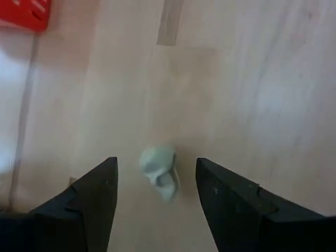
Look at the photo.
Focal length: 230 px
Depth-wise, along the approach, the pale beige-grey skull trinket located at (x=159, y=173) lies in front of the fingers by 2.0 cm.
